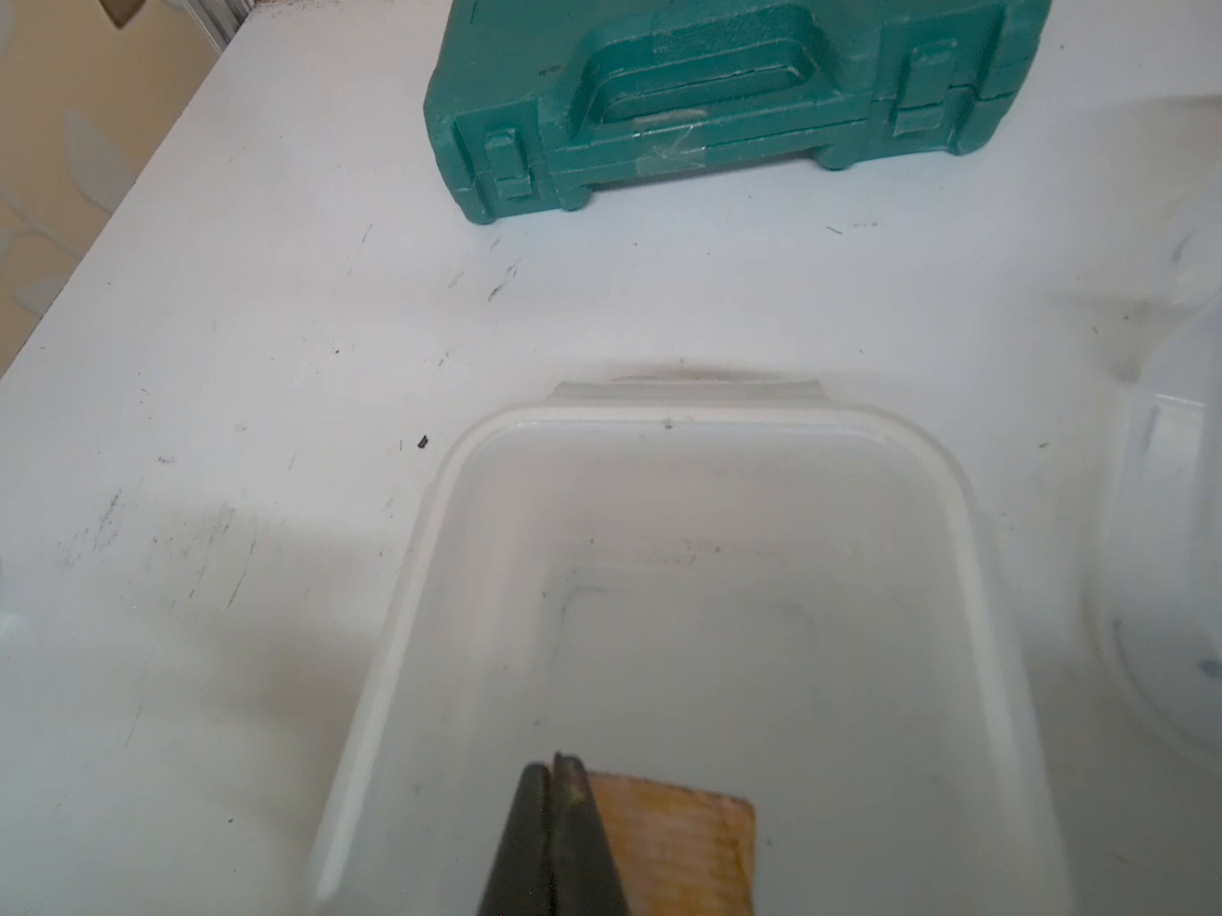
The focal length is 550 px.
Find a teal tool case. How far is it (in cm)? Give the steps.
Position in the image: (577, 94)
Endpoints: (425, 111), (1006, 111)
Size in pixels = 1006 - 425 = 581 px
Physical size ≈ 23.8 cm
Depth = focal length · physical size / size in pixels = 550 · 23.8 / 581 = 22.5 cm
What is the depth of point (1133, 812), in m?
0.141
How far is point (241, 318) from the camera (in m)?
0.310
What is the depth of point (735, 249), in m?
0.245
